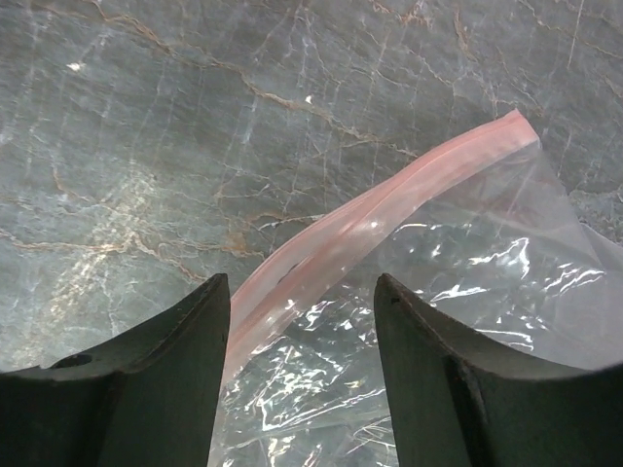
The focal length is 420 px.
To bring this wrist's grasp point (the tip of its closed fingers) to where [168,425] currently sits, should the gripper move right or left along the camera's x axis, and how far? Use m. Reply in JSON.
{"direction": "left", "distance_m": 0.025}

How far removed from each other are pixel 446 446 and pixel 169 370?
53 millimetres

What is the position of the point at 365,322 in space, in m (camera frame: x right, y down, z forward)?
(0.026, 0.043, 0.205)

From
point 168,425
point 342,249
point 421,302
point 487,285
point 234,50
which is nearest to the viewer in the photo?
point 168,425

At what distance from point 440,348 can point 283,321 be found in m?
0.11

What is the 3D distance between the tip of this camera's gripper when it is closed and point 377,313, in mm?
28

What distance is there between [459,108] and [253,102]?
0.10m

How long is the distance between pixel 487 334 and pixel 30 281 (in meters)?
0.22

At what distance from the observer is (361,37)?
0.21 meters

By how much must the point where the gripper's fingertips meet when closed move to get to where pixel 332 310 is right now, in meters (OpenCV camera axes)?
(0.013, 0.020, 0.052)

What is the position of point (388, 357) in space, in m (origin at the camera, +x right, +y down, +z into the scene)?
(0.023, 0.037, 0.124)

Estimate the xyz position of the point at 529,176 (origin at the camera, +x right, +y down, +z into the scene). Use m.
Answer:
(0.114, -0.030, 0.221)

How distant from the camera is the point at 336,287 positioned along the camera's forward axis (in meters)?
0.20

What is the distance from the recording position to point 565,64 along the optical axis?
22.6 cm

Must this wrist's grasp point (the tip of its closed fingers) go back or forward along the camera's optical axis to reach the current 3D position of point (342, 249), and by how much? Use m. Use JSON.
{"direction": "forward", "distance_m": 0.025}

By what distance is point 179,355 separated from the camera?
0.289 feet

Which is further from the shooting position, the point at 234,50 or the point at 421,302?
the point at 234,50

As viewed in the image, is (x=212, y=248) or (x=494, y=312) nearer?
(x=212, y=248)

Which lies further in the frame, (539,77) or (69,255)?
(539,77)

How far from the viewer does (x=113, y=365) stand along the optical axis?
71 millimetres

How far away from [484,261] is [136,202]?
172mm

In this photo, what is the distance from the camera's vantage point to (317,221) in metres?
0.20

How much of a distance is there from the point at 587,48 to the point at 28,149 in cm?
28.5

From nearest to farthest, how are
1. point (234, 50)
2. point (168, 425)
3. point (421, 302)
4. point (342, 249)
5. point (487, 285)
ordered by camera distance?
point (168, 425), point (421, 302), point (342, 249), point (234, 50), point (487, 285)

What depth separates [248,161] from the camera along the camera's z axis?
19.7 centimetres

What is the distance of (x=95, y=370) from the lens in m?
0.07

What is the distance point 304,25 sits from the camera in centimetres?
20.2
